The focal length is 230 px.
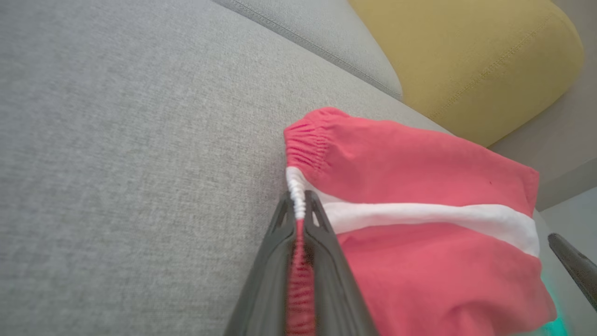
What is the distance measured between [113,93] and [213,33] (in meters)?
0.116

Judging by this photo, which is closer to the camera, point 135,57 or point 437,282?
point 437,282

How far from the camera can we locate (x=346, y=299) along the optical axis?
5.8 centimetres

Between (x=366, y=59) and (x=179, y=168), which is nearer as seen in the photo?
(x=179, y=168)

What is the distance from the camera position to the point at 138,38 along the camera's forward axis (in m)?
0.140

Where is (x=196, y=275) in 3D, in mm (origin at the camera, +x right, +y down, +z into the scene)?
(-39, 37, 86)

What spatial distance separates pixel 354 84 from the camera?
0.297m

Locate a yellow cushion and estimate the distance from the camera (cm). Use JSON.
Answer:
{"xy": [466, 61], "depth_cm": 53.7}

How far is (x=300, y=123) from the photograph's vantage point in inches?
5.20

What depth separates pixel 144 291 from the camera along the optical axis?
0.076 m

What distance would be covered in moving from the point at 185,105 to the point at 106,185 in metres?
0.061

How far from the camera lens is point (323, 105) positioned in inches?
8.15

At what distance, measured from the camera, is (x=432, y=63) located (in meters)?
0.612

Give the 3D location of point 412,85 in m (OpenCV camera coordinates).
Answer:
(0.331, -0.270, 0.656)

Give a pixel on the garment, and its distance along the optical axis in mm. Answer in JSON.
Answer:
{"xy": [419, 186], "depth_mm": 155}

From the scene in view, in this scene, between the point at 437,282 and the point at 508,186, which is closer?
the point at 437,282

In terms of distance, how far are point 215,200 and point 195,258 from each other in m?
0.027

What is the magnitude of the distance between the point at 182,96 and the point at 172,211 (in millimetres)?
72

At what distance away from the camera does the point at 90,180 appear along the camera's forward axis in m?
0.085
